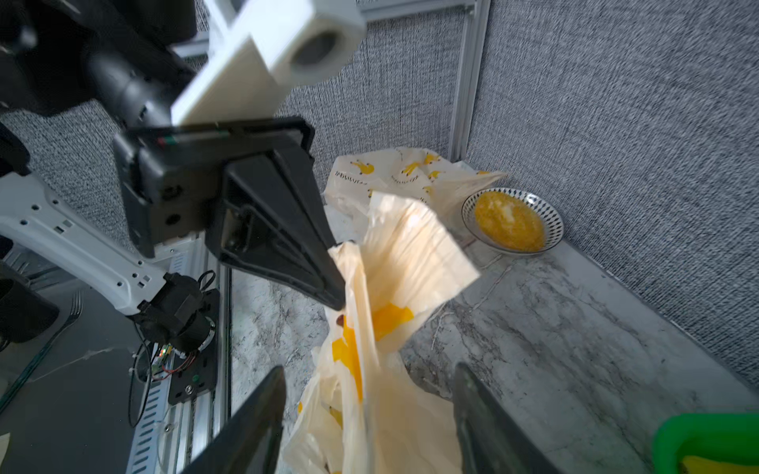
Tell me the gap between the fingertips and the green basket at [684, 440]. Around 39.1 cm, I'd say.
